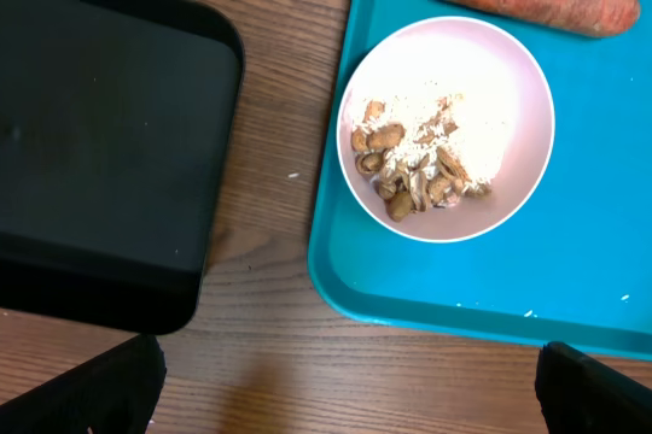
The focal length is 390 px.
In a top-bottom mirrored copy of this photo, which side shows the carrot at pixel (598,18), left or right? right
Would a sideways shift to the camera's right take the gripper toward or away from the carrot at pixel (598,18)? toward
If the bowl at pixel (444,47) were pushed sideways toward the image's nearest edge, would it go right or left? right
